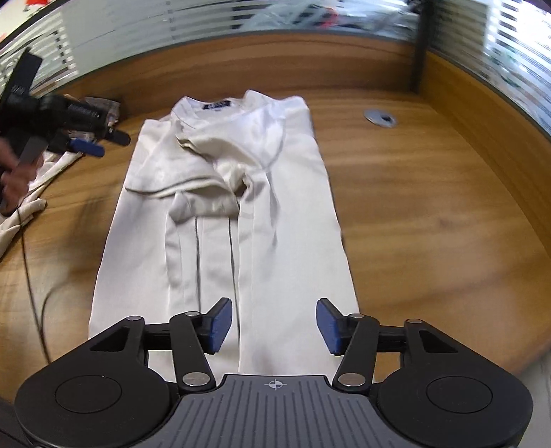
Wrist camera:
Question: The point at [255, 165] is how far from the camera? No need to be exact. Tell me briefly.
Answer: Its depth is about 31 cm.

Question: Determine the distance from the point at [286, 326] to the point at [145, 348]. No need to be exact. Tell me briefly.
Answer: It comes to 15 cm.

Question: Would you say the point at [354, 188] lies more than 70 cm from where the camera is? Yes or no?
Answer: no

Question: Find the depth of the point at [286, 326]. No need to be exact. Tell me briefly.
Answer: Roughly 21 cm from the viewpoint.

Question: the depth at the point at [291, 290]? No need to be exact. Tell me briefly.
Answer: About 23 cm from the camera.

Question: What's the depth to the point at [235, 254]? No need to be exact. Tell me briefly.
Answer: The camera is 26 cm from the point at [235, 254].

